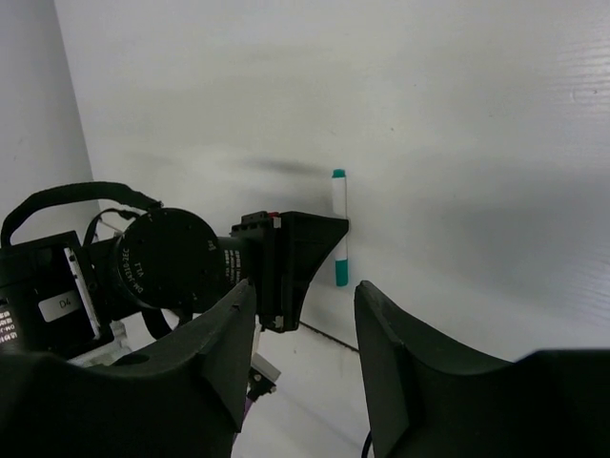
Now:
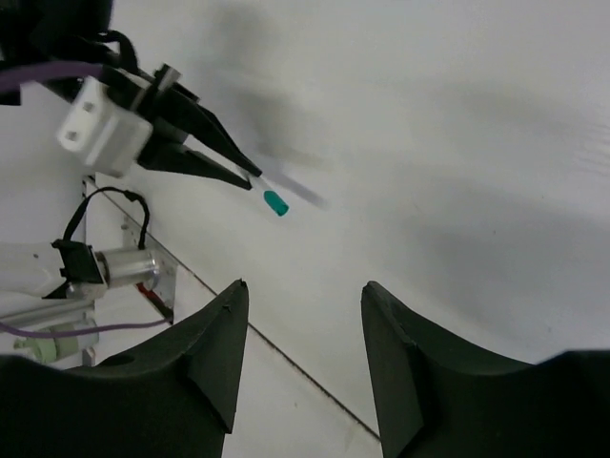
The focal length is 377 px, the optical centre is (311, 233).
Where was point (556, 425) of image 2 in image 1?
on the gripper
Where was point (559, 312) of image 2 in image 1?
[455, 177]
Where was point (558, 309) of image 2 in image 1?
[454, 174]
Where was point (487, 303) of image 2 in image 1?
[405, 193]
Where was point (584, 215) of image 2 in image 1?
[447, 86]
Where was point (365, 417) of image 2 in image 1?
[349, 339]
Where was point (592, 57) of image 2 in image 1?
out of view
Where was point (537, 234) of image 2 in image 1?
[420, 117]
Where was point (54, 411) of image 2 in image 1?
on the gripper
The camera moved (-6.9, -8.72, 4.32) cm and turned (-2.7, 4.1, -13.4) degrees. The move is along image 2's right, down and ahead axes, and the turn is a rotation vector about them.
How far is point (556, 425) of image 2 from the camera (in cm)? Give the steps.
Same point in image 1: it moves with the camera, so can't triangulate
Estimated depth ≈ 3.9 cm
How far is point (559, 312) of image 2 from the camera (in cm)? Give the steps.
Same point in image 1: (455, 177)
Lens distortion: small
Without the rotation = (455, 177) rotated by (2.7, -4.1, 13.4) degrees = (437, 192)
Disparity in x = 437 − 559 = -122 px
Pixels from centre = 437 − 311 = 126 px
Depth = (focal length × move right − pixels from centre × move ahead) / disparity = (377 × (-6.9) − 126 × 4.32) / (-122) = (-2601.3 − 544.32) / (-122) = -3145.62 / (-122) = 25.8 cm
